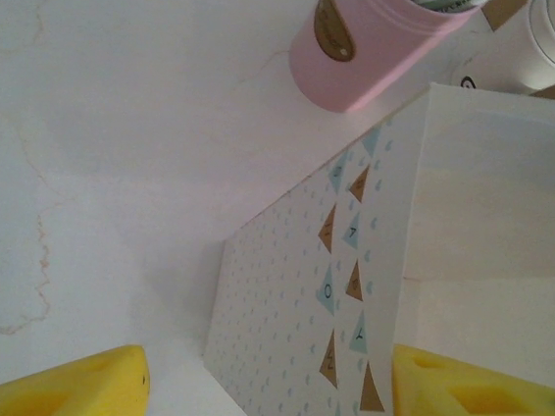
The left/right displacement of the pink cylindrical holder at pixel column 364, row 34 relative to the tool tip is 79 millimetres right.
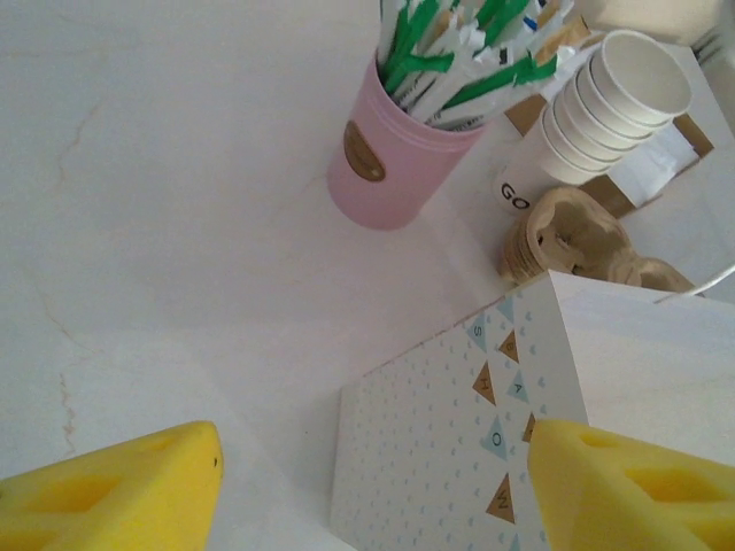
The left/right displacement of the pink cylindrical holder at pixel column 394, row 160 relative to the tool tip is 17 millimetres right.
